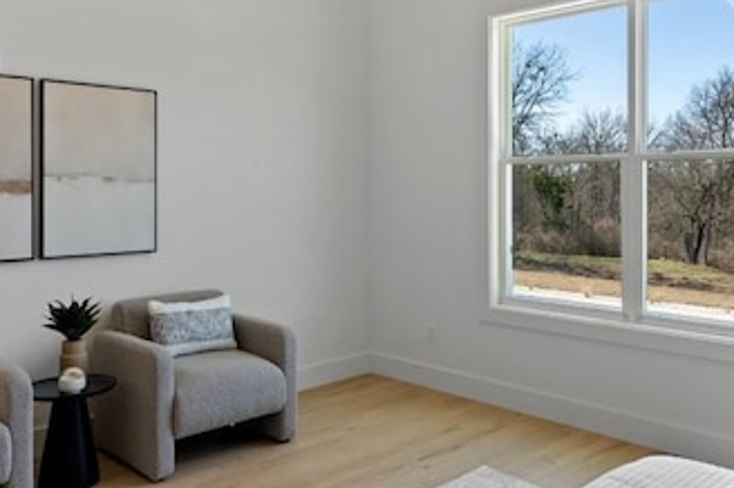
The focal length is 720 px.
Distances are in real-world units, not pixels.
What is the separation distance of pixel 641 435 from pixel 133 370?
264 centimetres

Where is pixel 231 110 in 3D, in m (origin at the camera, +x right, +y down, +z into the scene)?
(-0.85, -0.86, 4.57)

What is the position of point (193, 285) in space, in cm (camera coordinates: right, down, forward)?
(-104, 24, 449)

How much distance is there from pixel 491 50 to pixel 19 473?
11.1 ft

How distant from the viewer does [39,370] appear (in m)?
3.93

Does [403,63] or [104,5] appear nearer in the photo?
[104,5]

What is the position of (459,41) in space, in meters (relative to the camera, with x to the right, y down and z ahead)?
(0.62, -1.35, 4.65)

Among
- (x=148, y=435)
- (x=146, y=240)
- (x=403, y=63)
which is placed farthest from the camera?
(x=403, y=63)

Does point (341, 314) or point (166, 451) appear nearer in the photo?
point (166, 451)

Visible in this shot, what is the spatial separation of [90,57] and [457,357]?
2.89 metres

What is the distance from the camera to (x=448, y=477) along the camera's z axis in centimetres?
349

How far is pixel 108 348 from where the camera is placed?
151 inches

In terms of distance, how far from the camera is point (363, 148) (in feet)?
17.4

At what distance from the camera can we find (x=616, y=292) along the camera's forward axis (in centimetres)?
408

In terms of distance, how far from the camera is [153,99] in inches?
165

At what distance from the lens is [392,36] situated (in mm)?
5094

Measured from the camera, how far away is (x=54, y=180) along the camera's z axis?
387cm

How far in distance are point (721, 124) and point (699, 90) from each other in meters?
0.22

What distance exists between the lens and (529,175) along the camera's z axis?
178 inches

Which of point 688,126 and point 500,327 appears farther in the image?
point 500,327

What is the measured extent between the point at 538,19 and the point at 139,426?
3.23 m

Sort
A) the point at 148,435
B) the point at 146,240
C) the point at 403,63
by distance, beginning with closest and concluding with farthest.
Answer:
the point at 148,435 → the point at 146,240 → the point at 403,63

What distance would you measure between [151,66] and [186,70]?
0.22m
